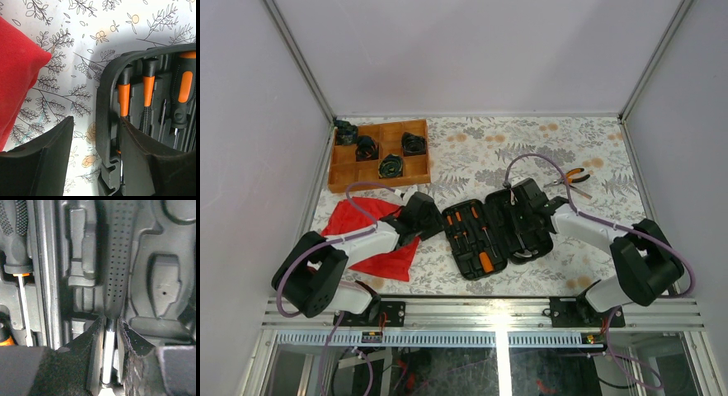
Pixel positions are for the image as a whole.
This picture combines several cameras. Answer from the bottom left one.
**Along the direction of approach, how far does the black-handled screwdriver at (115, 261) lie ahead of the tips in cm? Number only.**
1.6

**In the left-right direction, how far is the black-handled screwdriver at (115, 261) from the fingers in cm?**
right: 0.4

